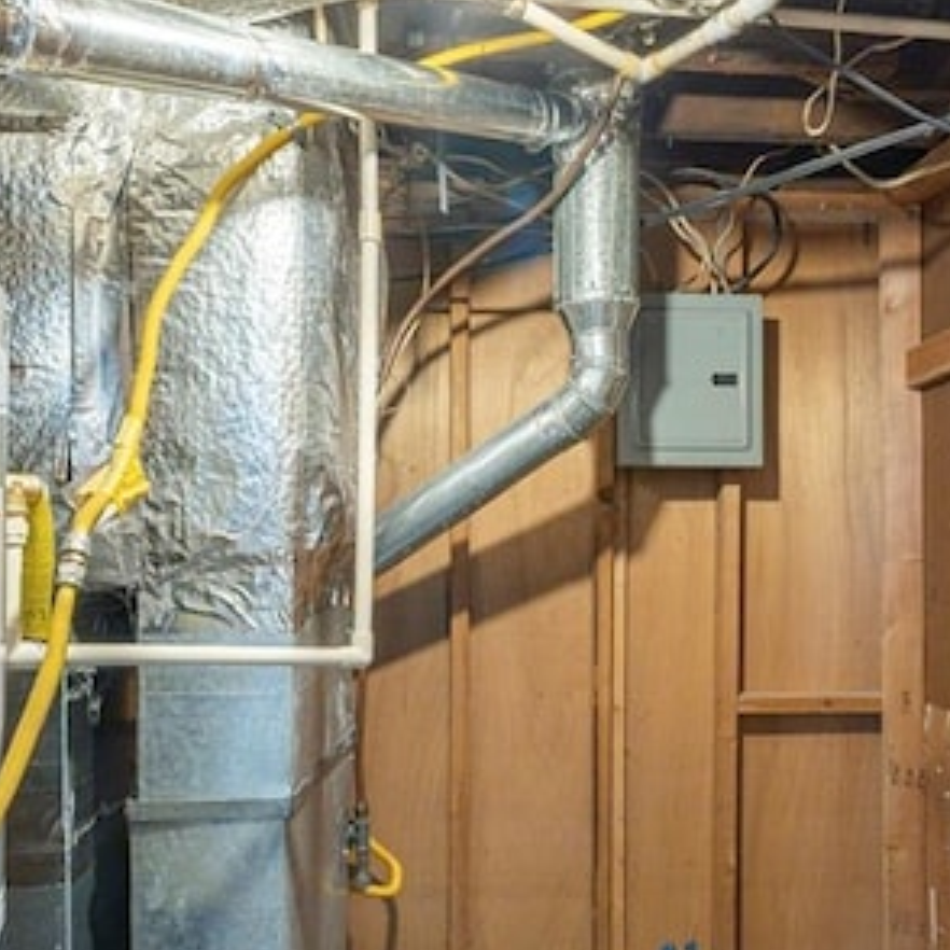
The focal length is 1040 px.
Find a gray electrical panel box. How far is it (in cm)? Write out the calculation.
Position in the image: (696, 382)
Edges: (683, 466), (709, 295)
Apparent size = √((709 - 683)² + (466 - 295)²) = 173 px
Physical size ≈ 40.0 cm
Distance from the camera = focal length · physical size / apparent size = 1040 · 40.0 / 173 = 240.5 cm
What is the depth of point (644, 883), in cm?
247.0
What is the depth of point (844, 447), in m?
2.552
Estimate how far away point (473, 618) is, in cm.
247.3
